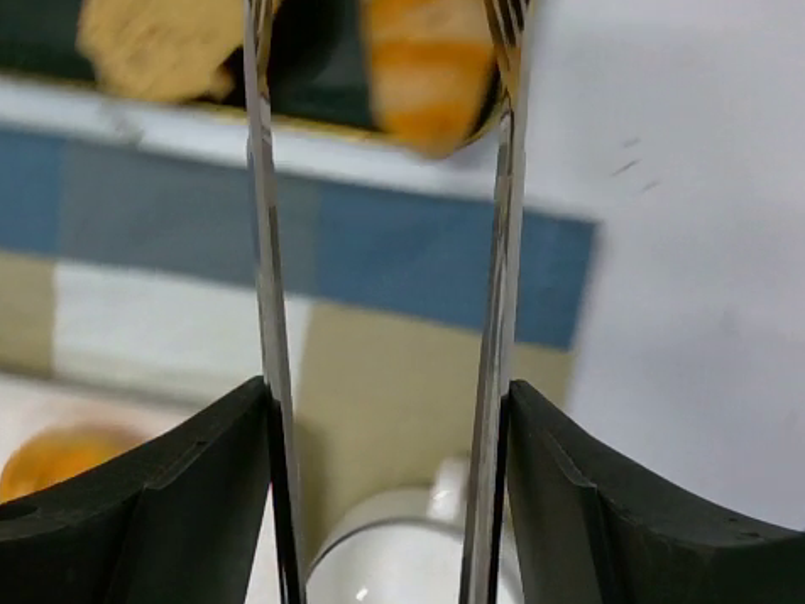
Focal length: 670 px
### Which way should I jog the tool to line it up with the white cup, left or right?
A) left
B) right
A

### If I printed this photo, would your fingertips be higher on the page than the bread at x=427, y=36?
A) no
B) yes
A

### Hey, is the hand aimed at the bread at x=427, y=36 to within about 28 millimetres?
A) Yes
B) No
A

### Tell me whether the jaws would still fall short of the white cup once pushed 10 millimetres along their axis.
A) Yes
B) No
A

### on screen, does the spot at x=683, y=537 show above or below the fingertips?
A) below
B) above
A

